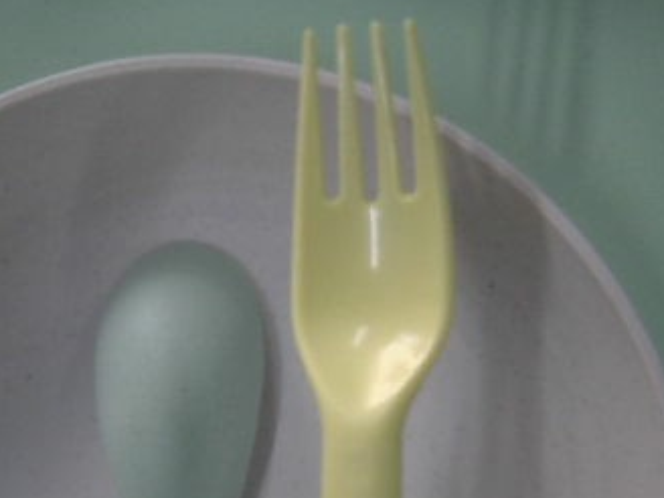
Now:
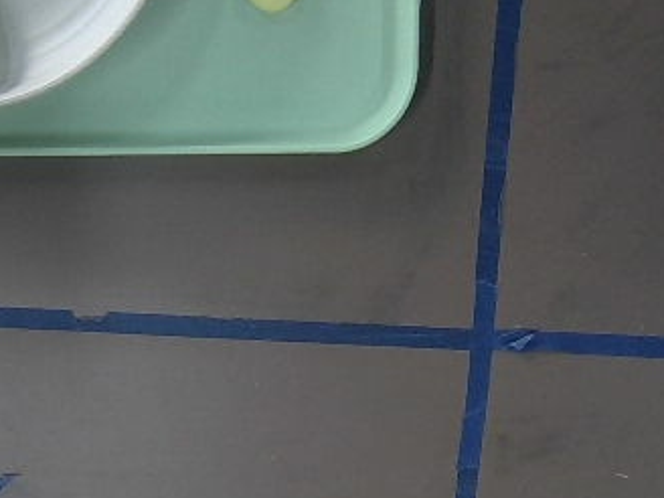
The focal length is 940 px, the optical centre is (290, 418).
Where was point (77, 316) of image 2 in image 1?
out of view
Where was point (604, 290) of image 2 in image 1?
out of view
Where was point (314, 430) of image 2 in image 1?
out of view
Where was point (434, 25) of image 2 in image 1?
out of view
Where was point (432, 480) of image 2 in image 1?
out of view
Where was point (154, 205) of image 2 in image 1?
out of view
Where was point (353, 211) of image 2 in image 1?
out of view
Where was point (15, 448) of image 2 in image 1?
out of view
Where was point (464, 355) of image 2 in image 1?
out of view
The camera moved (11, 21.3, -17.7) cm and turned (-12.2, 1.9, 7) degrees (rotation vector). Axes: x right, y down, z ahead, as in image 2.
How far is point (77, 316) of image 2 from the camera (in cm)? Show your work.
Same point in image 1: out of view, so can't triangulate
Estimated depth ≈ 43.3 cm
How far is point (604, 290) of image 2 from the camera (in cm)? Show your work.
Same point in image 1: out of view, so can't triangulate
Estimated depth ≈ 42.1 cm
